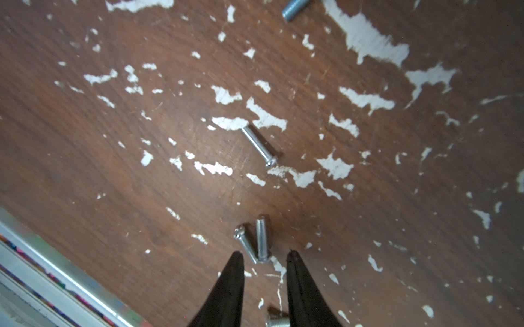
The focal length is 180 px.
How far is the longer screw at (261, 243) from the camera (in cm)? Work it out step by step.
True size ≈ 2.5 cm
Edge pixels: (260, 218), (263, 262)
Apparent size = sqrt((263 - 260)^2 + (262 - 218)^2) = 44 px
Distance = focal length * true size / apparent size = 180 * 2.5 / 44 = 10.2 cm
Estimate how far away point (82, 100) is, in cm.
10.2
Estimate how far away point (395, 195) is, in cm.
8.9
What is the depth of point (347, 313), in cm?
11.0
